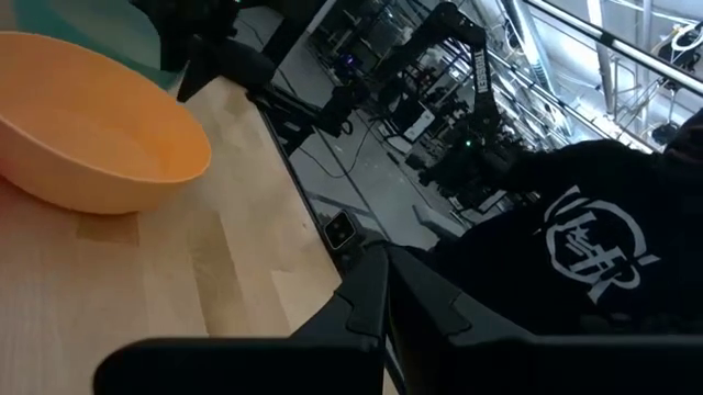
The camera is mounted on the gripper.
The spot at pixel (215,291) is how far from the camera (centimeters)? About 31.5 centimeters.
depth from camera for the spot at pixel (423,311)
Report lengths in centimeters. 6.8 centimeters from the camera.
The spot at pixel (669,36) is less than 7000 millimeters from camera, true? Yes
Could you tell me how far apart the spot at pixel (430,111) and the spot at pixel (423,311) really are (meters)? Best guess: 4.493 meters.
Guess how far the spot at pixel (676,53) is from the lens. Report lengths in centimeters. The camera is 314.9 centimeters from the spot at pixel (676,53).
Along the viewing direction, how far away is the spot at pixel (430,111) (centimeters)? The spot at pixel (430,111) sits about 432.5 centimeters away.
